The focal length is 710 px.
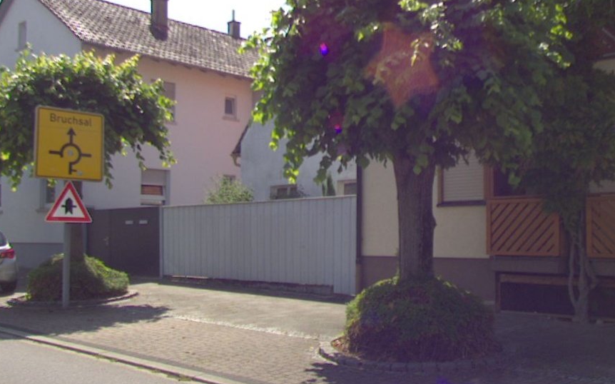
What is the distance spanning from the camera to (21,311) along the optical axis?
514 inches

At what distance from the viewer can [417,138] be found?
331 inches

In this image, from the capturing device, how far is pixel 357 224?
13376 mm

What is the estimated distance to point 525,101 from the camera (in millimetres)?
6790

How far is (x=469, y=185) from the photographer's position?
1180 centimetres

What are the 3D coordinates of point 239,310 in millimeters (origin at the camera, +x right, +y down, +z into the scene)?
(-1151, 1970, 12250)

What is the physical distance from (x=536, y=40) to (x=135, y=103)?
967 centimetres

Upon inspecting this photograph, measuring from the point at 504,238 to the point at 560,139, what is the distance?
2231mm

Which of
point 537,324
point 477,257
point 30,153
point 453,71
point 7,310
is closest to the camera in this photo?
point 453,71

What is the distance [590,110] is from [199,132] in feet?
56.2

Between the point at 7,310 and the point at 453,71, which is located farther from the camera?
the point at 7,310

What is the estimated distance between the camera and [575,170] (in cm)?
987

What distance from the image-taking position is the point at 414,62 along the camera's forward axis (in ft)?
23.7

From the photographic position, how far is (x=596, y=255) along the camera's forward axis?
9786 mm

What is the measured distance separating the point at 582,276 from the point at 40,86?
33.4ft

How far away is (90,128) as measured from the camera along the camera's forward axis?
13511mm

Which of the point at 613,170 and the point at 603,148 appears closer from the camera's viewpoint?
the point at 603,148

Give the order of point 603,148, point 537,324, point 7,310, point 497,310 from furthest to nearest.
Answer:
point 7,310 > point 537,324 > point 603,148 > point 497,310

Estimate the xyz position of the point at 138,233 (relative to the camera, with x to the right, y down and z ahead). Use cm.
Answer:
(-447, 107, 1922)

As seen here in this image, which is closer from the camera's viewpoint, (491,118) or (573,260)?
(491,118)

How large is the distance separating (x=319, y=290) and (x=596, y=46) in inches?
273

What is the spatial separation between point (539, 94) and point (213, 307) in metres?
7.60

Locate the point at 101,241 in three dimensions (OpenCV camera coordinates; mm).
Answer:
(-5835, 1374, 20588)
